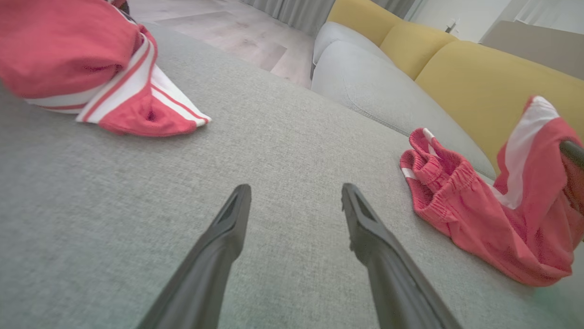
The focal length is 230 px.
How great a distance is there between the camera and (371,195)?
0.697 ft

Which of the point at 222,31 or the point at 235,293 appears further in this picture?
the point at 222,31

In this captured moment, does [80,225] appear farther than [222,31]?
No

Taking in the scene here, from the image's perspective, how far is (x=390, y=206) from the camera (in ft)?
0.695

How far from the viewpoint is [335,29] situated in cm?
186.3

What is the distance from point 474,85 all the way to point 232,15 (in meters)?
2.201

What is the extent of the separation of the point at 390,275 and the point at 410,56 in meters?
1.969

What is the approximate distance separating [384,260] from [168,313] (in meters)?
0.059

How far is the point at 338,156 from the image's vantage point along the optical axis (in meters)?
0.240

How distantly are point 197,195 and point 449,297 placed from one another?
195 mm

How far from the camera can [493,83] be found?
89.4 centimetres

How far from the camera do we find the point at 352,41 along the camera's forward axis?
1547mm

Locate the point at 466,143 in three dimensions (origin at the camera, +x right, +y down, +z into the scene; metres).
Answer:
(0.532, -0.063, 0.691)

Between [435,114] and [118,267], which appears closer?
[118,267]

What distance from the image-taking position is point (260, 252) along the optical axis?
5.38 inches

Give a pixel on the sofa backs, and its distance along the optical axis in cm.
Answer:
(489, 81), 91.6 cm

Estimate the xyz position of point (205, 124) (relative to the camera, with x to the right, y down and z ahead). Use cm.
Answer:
(-7.2, -3.3, 19.8)

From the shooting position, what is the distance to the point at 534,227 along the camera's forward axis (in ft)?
0.652
